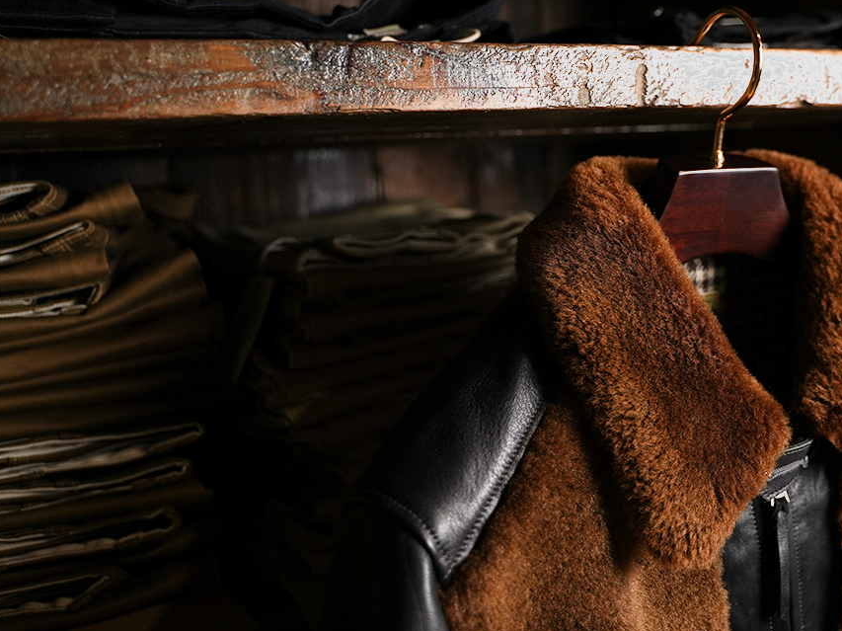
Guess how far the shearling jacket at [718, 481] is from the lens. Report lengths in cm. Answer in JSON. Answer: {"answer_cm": 77.7}
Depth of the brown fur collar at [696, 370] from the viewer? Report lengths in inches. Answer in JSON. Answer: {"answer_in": 31.0}
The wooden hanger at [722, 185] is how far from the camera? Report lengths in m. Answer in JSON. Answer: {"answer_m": 0.842}
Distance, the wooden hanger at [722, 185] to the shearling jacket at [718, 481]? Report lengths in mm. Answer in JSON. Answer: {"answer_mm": 197}
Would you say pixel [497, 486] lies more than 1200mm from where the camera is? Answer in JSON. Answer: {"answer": false}
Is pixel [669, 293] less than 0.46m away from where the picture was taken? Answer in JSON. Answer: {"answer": false}
